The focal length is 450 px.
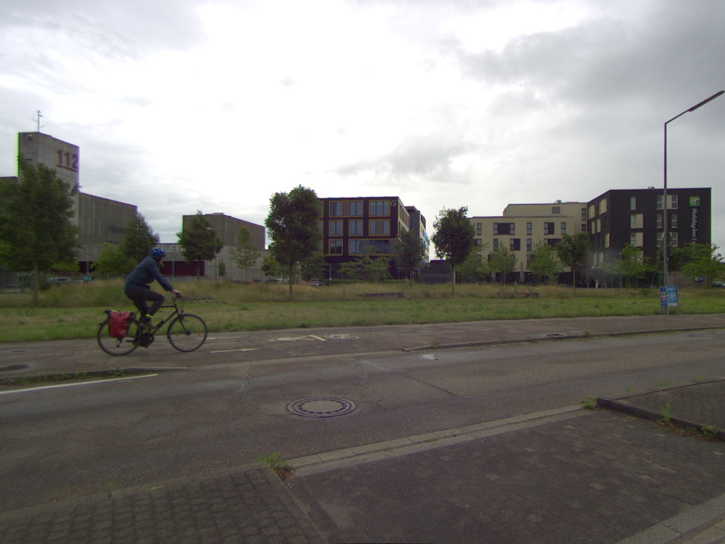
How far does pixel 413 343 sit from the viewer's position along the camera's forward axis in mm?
9976

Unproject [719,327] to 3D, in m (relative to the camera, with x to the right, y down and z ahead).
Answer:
(11.35, 1.69, 13.61)

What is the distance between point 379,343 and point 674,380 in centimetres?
569

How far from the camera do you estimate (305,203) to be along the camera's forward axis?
27.6 m

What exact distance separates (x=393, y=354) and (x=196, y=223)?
2068 inches

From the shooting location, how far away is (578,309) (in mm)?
17653

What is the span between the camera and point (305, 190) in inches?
1092

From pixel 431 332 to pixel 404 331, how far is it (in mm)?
689

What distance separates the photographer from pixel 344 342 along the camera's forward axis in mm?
10204

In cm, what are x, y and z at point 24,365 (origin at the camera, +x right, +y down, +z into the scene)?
(-558, 149, 768)

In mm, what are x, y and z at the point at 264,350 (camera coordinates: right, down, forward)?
(-1969, 1522, 9119)

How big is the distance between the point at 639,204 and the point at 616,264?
2627 cm

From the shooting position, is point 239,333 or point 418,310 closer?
point 239,333

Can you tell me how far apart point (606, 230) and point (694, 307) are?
60.4m

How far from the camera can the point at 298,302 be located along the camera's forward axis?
968 inches

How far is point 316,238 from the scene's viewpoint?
27944mm

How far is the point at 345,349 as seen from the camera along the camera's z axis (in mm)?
9445

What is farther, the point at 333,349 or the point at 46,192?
the point at 46,192

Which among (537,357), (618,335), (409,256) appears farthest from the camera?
(409,256)

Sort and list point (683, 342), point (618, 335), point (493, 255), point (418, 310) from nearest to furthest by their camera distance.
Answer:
1. point (683, 342)
2. point (618, 335)
3. point (418, 310)
4. point (493, 255)

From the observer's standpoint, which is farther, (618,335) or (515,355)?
(618,335)

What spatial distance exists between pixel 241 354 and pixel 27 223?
18.7 metres

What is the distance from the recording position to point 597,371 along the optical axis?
23.8 ft
